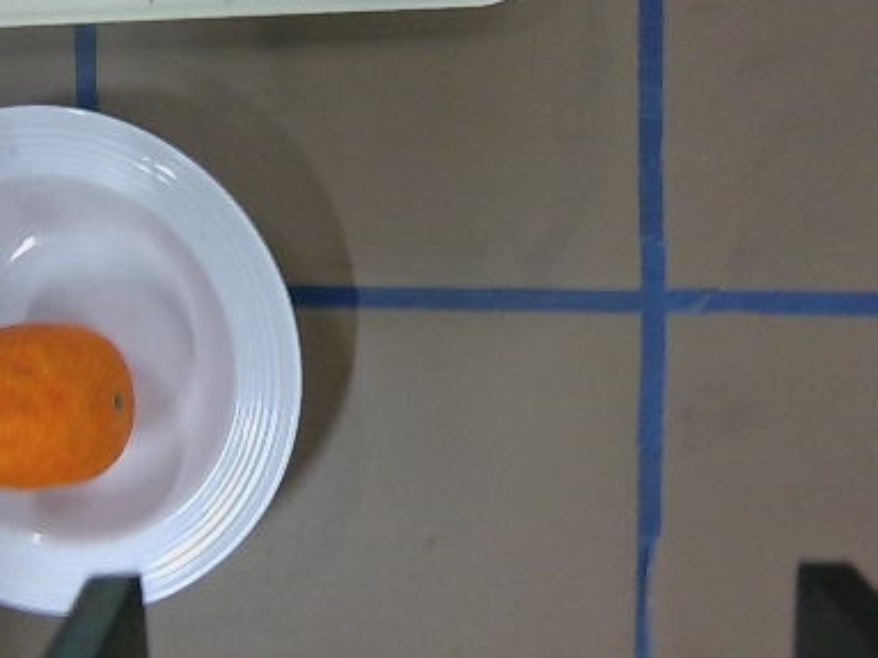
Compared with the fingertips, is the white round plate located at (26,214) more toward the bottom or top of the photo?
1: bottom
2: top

2

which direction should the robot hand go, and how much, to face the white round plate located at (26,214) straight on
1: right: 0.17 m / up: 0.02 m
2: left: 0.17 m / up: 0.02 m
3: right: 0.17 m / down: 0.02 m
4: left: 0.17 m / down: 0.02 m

2

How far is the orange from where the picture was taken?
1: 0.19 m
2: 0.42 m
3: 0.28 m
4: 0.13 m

2

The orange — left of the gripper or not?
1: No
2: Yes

2

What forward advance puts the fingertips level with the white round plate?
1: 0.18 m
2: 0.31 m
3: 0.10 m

2

